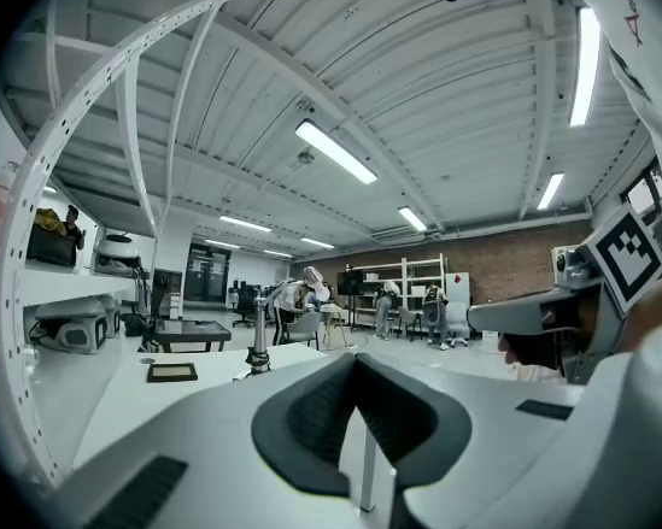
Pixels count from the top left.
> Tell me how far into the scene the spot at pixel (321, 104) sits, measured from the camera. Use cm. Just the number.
131.3
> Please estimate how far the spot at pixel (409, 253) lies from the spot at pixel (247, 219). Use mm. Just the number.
4507
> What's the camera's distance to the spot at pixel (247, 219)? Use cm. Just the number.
459.3
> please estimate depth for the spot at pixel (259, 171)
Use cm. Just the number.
267.8
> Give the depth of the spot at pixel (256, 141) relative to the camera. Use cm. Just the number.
202.9
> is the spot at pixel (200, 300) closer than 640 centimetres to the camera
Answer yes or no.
Yes
